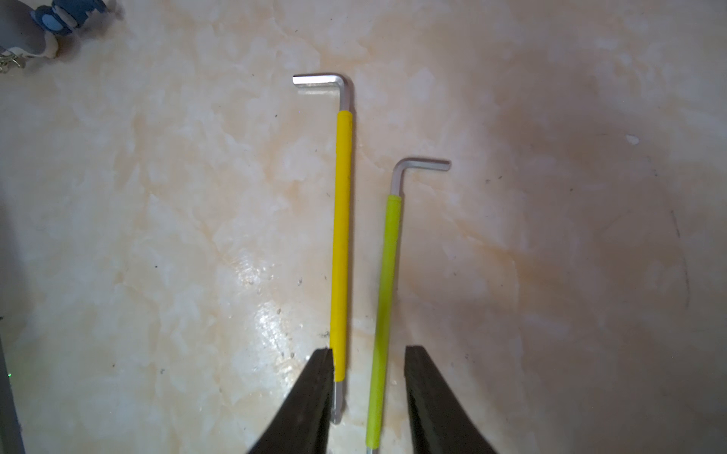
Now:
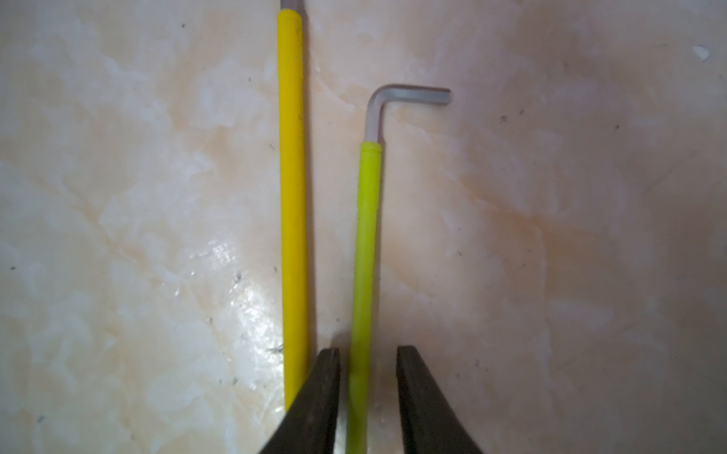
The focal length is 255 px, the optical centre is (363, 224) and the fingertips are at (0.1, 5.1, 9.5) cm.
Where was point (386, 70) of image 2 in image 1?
[406, 147]
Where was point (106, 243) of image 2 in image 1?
[215, 253]
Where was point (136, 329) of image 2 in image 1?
[230, 313]
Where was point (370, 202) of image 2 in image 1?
[392, 235]
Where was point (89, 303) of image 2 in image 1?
[201, 293]
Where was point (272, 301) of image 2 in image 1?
[322, 300]
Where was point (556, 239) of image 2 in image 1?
[526, 268]
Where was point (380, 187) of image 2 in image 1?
[399, 225]
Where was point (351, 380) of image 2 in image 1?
[375, 359]
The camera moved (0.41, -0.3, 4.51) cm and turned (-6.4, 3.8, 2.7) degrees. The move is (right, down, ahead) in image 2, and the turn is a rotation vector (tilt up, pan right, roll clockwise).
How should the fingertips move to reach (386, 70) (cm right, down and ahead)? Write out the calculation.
Same point in image 1: (406, 147)
Lens distortion: small
With the camera's turn undone = (406, 147) rotated by (6.4, -3.8, -2.7) degrees = (386, 114)
Parallax in y = 114 - 70 = 44 px
Pixels from centre = 114 - 224 = -110 px
Depth = (focal length · move down - pixels from centre · move ahead) / parallax = (255 · (-0.3) - (-110) · 4.51) / 44 = (-76.5 - (-496.1)) / 44 = 419.6 / 44 = 9.5 cm
Right of the camera ≈ 0.8 cm
Down from the camera ≈ -5.4 cm
Offset = (right, down, depth) - fingertips = (0.8, -5.4, 9.5) - (0.1, 5.1, 9.5) = (0.7, -10.5, 0.0) cm
Would closing now pinch that exact spot? no
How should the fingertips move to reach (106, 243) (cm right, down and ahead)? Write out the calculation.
Same point in image 1: (215, 253)
Lens distortion: small
With the camera's turn undone = (215, 253) rotated by (6.4, -3.8, -2.7) degrees = (194, 233)
Parallax in x = 194 - 106 = 88 px
Pixels from centre = 194 - 363 = -169 px
Depth = (focal length · move right - pixels from centre · move ahead) / parallax = (255 · 0.41 - (-169) · 4.51) / 88 = (104.55 - (-762.19)) / 88 = 866.74 / 88 = 9.8 cm
Right of the camera = (x - centre x) · depth / focal length = (106 - 363) · 9.8 / 255 = -9.9 cm
Down from the camera = (y - centre y) · depth / focal length = (243 - 224) · 9.8 / 255 = 0.7 cm
Offset = (right, down, depth) - fingertips = (-9.9, 0.7, 9.8) - (0.1, 5.1, 9.5) = (-10.0, -4.4, 0.3) cm
Would closing now pinch that exact spot? no
